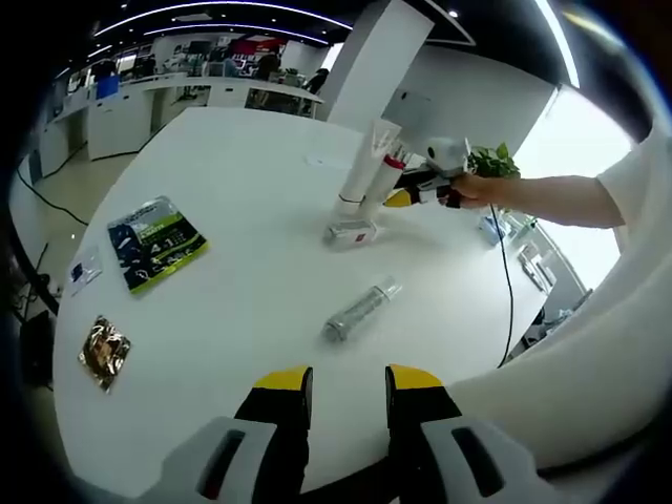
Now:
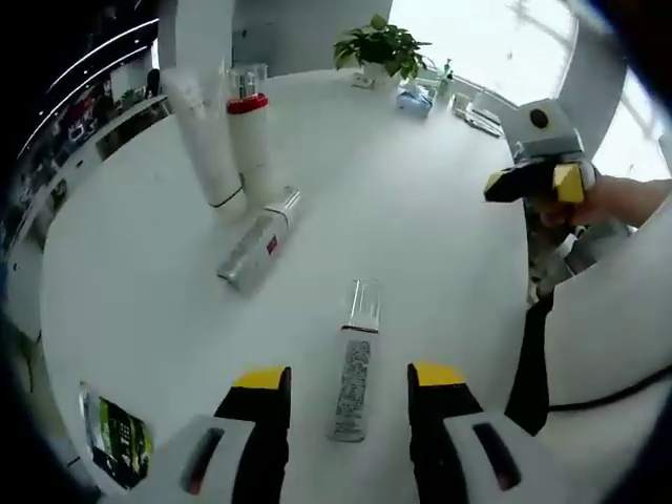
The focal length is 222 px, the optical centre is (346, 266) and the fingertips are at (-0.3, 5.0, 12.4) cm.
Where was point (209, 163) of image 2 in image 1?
[358, 177]
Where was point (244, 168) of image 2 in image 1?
[369, 194]
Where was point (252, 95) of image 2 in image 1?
[400, 160]
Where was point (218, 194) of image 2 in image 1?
[348, 194]
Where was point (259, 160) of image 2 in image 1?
[380, 196]
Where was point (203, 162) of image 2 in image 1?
[357, 172]
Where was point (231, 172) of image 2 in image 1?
[362, 190]
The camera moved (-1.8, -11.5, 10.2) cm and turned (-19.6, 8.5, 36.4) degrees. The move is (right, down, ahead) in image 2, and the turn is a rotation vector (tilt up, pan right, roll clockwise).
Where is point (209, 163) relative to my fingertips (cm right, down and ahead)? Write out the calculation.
Match in image 1: (358, 177)
Lens distortion: too large to triangulate
Depth by eye ≈ 15.8 cm
Right of the camera ≈ -12.4 cm
Down from the camera ≈ -9.4 cm
From the fingertips = (right, down, depth) - fingertips = (-12.4, -9.4, 15.8) - (-0.3, 5.0, 12.4) = (-12.1, -14.4, 3.4) cm
Between the fingers? no
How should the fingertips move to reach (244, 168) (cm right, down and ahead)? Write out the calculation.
Match in image 1: (369, 194)
Lens distortion: too large to triangulate
Depth by eye ≈ 20.2 cm
Right of the camera ≈ -10.9 cm
Down from the camera ≈ -10.4 cm
From the fingertips = (right, down, depth) - fingertips = (-10.9, -10.4, 20.2) - (-0.3, 5.0, 12.4) = (-10.6, -15.4, 7.8) cm
Between the fingers? no
